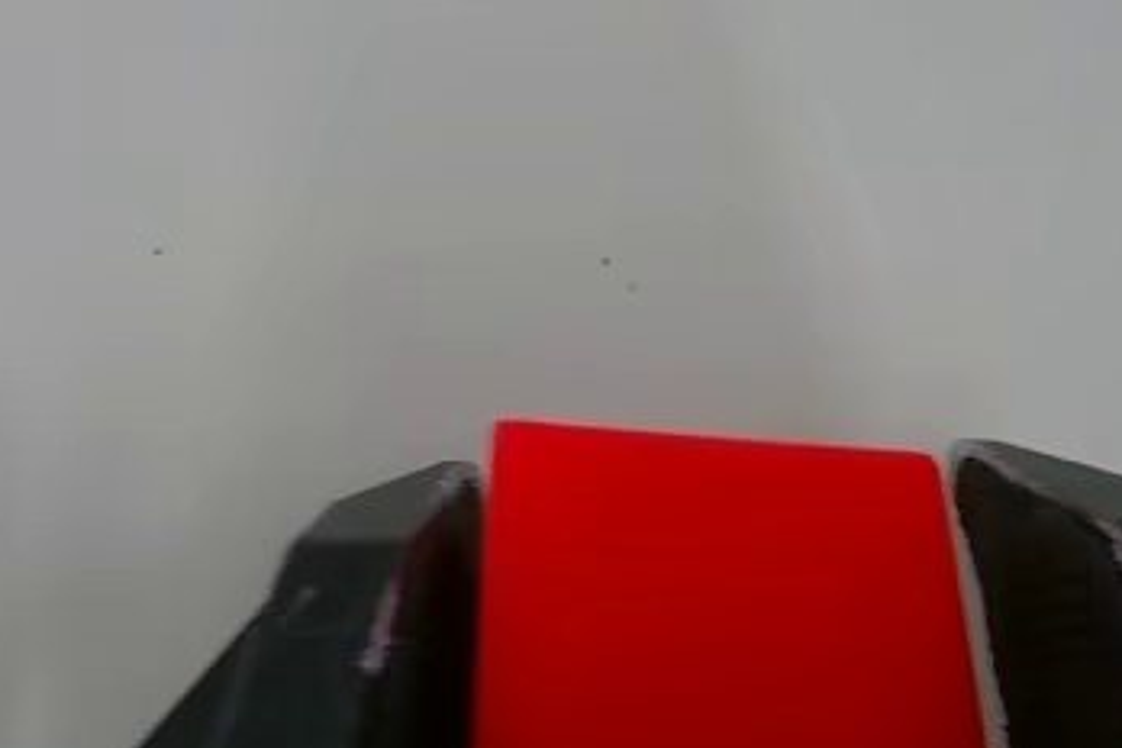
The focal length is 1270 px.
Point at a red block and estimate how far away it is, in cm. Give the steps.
Location: (730, 701)
Endpoints: (474, 700), (983, 723)
Apparent span = sqrt((983 - 474)^2 + (723 - 700)^2) = 510 px
Physical span: about 3.3 cm
Distance = focal length * physical span / apparent span = 1270 * 3.3 / 510 = 8.2 cm
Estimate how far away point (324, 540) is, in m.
0.079
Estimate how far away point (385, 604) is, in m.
0.071
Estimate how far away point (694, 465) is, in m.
0.090
